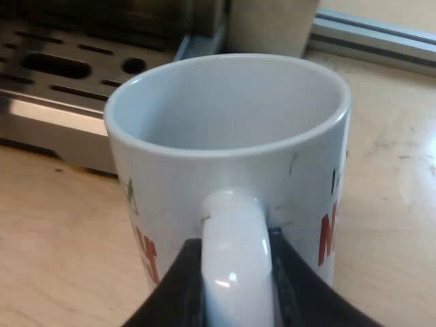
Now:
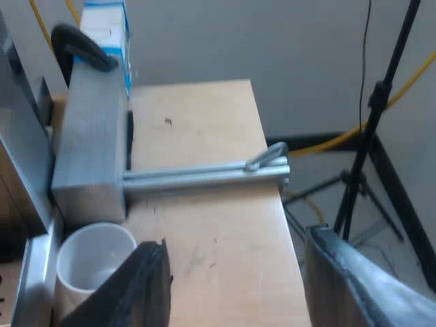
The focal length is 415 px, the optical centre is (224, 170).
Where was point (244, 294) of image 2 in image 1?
out of view
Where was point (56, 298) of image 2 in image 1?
hidden
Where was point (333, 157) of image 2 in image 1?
out of view
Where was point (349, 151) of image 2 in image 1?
out of view
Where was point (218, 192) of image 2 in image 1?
[424, 73]
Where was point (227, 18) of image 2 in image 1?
out of view
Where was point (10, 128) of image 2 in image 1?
out of view
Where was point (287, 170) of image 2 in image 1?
out of view
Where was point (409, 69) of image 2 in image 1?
out of view
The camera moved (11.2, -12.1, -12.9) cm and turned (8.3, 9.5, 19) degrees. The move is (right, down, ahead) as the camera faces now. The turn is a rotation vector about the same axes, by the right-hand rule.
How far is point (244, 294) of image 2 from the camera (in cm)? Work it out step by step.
Same point in image 1: out of view, so can't triangulate
Depth by eye ≈ 51.1 cm
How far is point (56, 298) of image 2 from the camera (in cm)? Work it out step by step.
Same point in image 1: hidden, so can't triangulate
Depth by eye ≈ 50.6 cm
